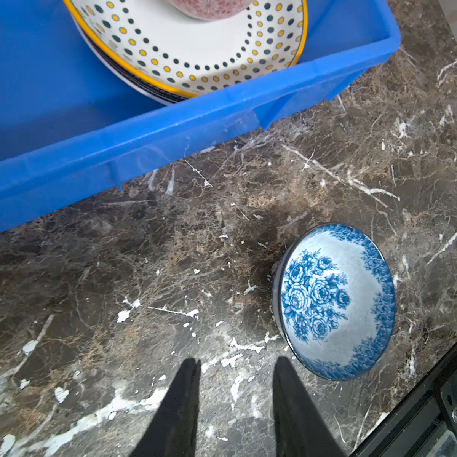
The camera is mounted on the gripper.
- What's the forward offset of the blue plastic bin @ (10,127) from the fingertips along the tool axis?
- 5.8 inches forward.
- how much distance between gripper fingers and the blue-white floral bowl @ (333,280)
- 7.8 inches from the fingertips.
- Aligning with the dotted plate @ (190,58). Lateral correction? Vertical correction?
- Correction is 1.4 inches left and 4.4 inches up.
- To center the gripper's aim on the blue plastic bin @ (10,127), which vertical direction in the camera picture?
- Go up to aim at the blue plastic bin @ (10,127).
- need to line the fingers up with the blue plastic bin @ (10,127), which way, left or right?
- Left for the blue plastic bin @ (10,127).
